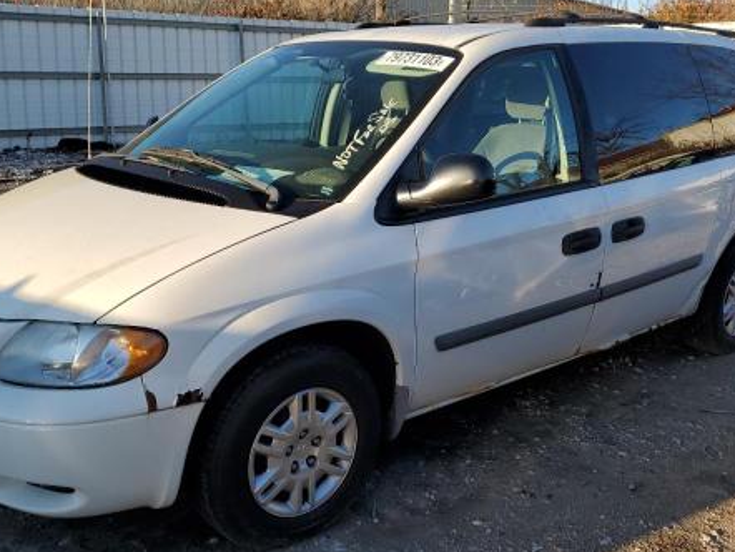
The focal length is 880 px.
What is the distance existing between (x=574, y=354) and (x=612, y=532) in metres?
0.98

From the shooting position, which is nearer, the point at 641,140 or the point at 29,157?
the point at 641,140

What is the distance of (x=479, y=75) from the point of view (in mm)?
3468

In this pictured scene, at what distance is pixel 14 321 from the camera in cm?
257

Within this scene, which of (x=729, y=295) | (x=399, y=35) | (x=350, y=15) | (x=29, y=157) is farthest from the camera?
(x=350, y=15)

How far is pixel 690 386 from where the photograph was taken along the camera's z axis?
15.1 feet

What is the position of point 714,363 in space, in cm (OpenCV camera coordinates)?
(193, 49, 492)

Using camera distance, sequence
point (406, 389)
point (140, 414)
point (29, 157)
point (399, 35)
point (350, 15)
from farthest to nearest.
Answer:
1. point (350, 15)
2. point (29, 157)
3. point (399, 35)
4. point (406, 389)
5. point (140, 414)

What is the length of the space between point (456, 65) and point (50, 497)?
2.15m

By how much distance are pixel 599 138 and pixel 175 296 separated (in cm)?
215

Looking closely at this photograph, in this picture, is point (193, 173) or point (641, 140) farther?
point (641, 140)

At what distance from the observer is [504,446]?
3.84 m

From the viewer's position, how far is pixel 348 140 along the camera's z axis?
11.0ft

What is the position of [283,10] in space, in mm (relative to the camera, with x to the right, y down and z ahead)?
(-1647, -5188, 17197)

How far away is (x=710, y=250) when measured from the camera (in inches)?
179

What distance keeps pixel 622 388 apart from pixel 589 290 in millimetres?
958

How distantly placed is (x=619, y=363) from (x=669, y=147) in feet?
4.19

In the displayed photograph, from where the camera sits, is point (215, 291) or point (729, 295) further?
point (729, 295)

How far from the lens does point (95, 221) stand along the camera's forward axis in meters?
3.02

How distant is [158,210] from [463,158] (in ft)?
3.54

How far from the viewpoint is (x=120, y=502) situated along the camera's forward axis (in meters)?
2.63

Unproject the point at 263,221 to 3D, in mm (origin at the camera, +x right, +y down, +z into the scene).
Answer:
(-345, -179, 2905)

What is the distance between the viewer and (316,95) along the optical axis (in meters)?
3.77
